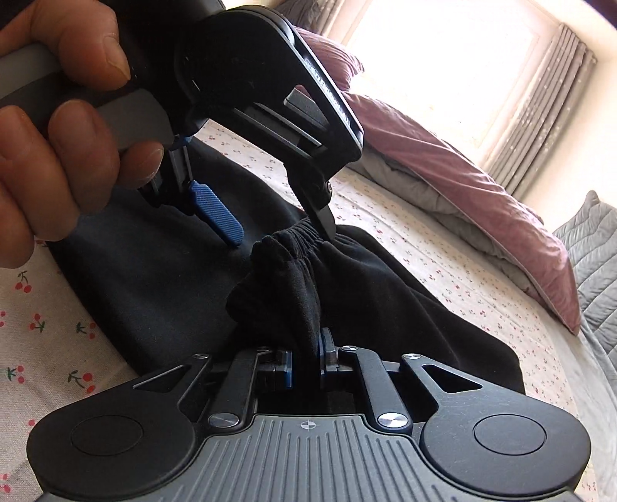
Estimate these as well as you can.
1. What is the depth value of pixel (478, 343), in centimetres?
20.2
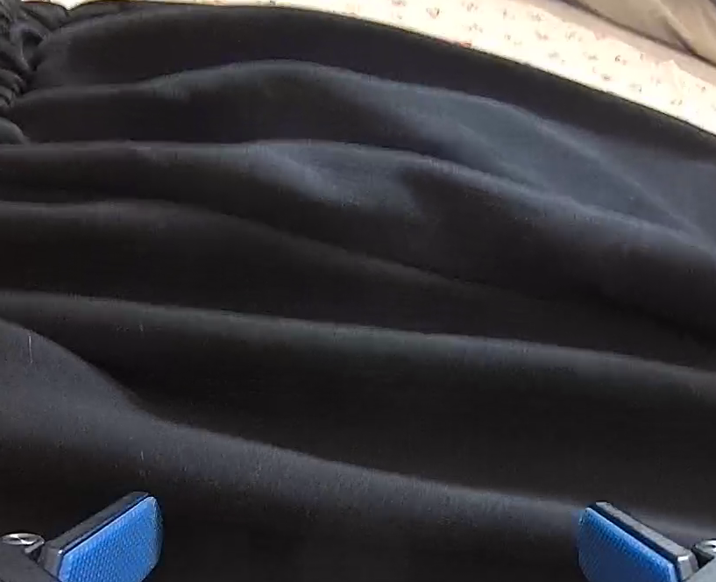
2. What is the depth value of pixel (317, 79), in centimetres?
27.6
